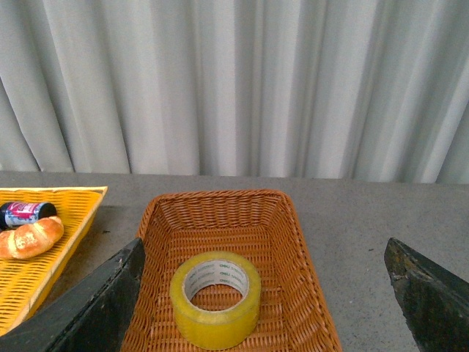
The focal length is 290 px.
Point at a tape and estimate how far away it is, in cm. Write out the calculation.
Location: (222, 329)
Edges: (171, 300), (259, 300)
Apparent span = 259 - 171 = 88 px
True span ≈ 10.1 cm
Depth = focal length · true span / apparent span = 290 · 10.1 / 88 = 33.3 cm
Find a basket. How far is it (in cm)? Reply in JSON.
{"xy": [253, 224], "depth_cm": 52.8}
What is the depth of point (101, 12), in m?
0.547
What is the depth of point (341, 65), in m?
0.592
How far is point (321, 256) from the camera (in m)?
0.479
